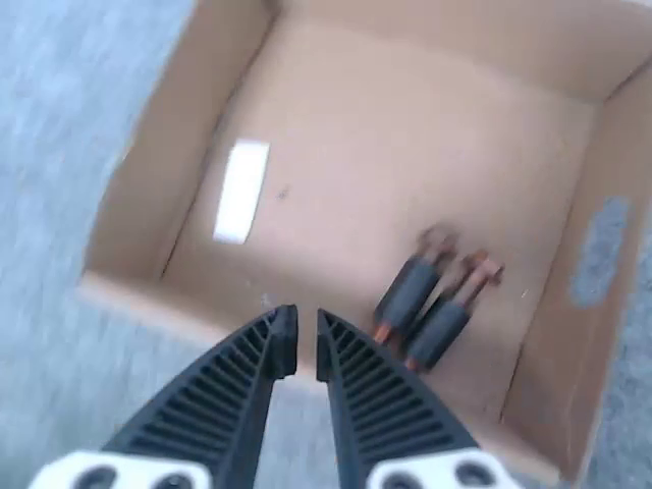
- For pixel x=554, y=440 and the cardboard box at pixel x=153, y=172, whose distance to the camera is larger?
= cardboard box at pixel x=153, y=172
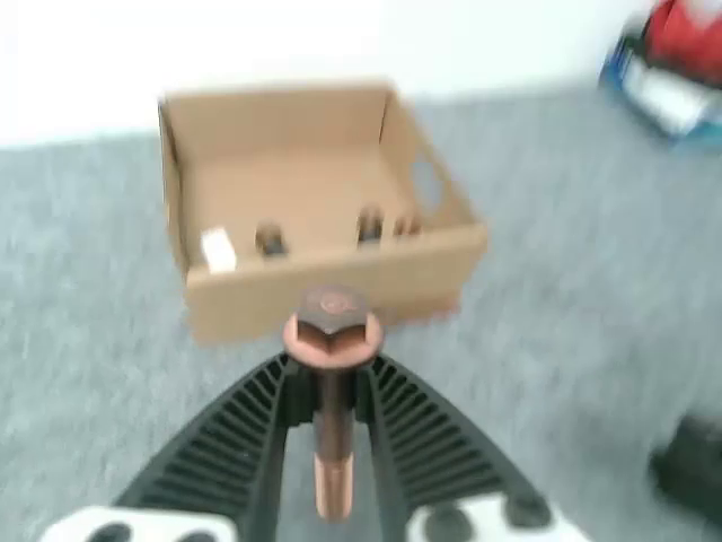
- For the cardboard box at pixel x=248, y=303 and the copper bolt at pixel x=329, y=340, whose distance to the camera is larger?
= cardboard box
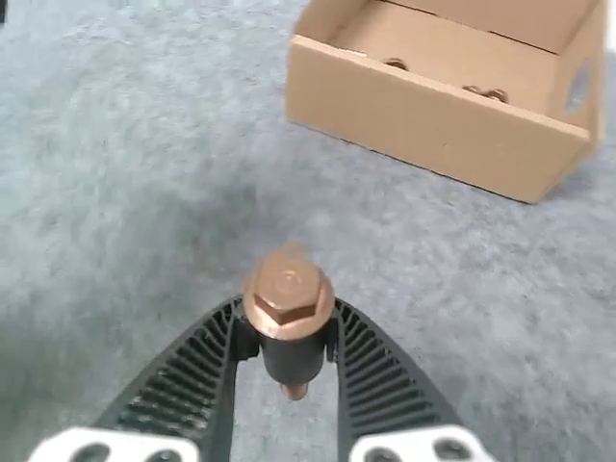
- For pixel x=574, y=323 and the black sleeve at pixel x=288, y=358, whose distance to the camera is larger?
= pixel x=574, y=323
